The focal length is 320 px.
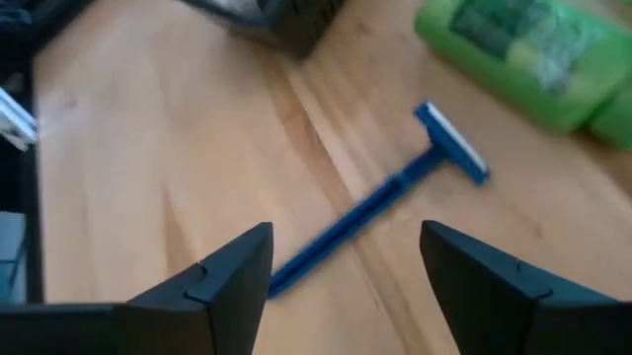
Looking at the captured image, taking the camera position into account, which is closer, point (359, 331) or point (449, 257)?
point (449, 257)

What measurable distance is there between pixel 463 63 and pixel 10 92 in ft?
1.312

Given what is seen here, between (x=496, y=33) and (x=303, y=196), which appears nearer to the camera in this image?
(x=496, y=33)

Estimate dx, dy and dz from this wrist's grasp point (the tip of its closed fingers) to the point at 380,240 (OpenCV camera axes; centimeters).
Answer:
(1.5, 0.9, 3.3)

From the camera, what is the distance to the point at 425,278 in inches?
5.14

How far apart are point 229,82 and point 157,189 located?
0.085 metres

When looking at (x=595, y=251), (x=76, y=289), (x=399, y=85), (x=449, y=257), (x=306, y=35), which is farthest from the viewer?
(x=76, y=289)

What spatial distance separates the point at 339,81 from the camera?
0.573ft

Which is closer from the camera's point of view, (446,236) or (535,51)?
(446,236)

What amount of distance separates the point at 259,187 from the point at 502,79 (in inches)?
4.94

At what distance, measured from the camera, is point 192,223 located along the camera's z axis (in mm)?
188

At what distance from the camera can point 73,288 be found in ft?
0.705

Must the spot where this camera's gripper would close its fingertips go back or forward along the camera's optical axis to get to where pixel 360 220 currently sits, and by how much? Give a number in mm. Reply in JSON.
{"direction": "forward", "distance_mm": 36}

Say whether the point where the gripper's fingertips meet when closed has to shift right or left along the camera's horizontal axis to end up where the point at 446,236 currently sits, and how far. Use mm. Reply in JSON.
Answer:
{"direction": "right", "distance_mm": 25}

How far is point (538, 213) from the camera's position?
12.1cm

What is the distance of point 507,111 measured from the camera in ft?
0.444

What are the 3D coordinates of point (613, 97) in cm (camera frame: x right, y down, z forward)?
(9.7, -2.7, 10.5)

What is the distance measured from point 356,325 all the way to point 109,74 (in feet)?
0.935

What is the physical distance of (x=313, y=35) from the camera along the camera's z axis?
183 mm

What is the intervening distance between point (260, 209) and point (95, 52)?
25.2 cm

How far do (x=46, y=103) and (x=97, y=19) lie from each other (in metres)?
0.095

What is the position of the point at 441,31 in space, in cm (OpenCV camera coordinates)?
(5.2, -6.4, 13.8)

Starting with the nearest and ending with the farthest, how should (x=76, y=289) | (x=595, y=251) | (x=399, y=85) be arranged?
(x=595, y=251)
(x=399, y=85)
(x=76, y=289)

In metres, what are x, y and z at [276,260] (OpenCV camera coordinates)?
(-0.022, 0.041, 0.159)

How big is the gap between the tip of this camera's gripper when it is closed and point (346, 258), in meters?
0.041

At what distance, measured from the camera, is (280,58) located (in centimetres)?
19.7

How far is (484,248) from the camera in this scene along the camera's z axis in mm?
82
